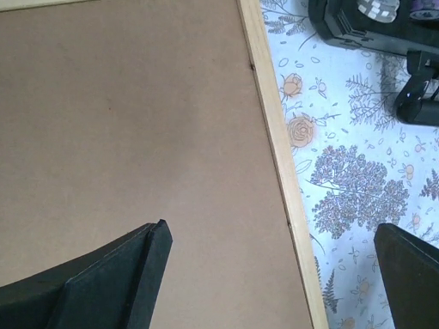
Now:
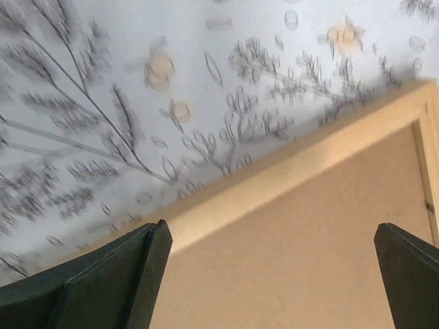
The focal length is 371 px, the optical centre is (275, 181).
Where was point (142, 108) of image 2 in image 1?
out of view
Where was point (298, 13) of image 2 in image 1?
out of view
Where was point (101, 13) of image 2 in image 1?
out of view
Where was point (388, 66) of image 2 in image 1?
out of view
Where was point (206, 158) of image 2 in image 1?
out of view
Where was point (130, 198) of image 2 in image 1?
out of view
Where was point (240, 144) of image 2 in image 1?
out of view
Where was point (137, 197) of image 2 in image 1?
out of view
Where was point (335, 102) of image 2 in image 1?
out of view
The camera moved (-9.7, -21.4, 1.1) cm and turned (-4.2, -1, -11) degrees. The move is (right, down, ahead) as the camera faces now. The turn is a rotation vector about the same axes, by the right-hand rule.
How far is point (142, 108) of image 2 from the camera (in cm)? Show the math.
Match in image 1: out of view, so can't triangulate
Depth by eye ≈ 15.0 cm
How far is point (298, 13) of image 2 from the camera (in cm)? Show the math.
Match in image 1: out of view, so can't triangulate
Depth by eye ≈ 16.3 cm
